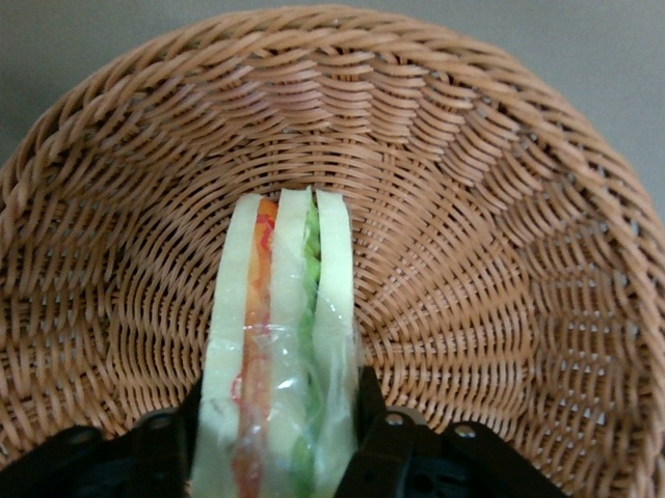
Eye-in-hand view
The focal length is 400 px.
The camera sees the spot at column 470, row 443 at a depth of 0.10 metres.
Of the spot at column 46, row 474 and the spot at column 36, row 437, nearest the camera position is the spot at column 46, row 474.
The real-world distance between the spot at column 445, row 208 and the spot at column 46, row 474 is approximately 0.17 metres.
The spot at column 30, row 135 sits 0.15 metres from the camera.
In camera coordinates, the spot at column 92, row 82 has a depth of 0.15 metres.
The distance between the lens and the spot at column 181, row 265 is 0.20 metres.
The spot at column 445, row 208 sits 0.19 metres from the camera.
